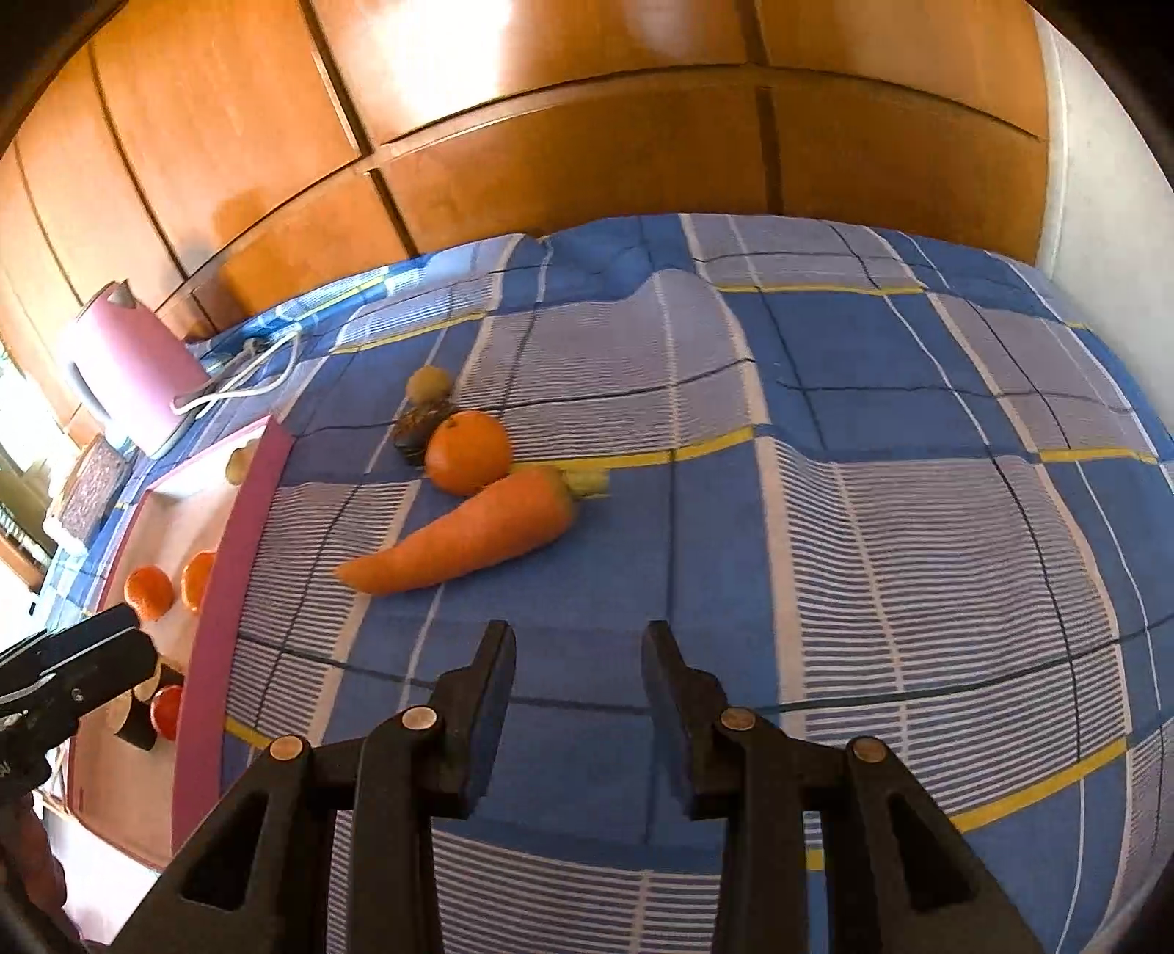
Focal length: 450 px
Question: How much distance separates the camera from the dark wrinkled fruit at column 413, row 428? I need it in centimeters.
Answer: 22.1 centimeters

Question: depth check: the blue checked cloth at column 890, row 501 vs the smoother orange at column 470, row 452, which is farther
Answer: the smoother orange

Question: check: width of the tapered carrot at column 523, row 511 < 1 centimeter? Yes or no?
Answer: no

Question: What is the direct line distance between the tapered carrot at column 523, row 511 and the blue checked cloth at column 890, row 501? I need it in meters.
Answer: 0.148 meters

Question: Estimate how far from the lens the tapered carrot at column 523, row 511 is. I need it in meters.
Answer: 0.164 meters

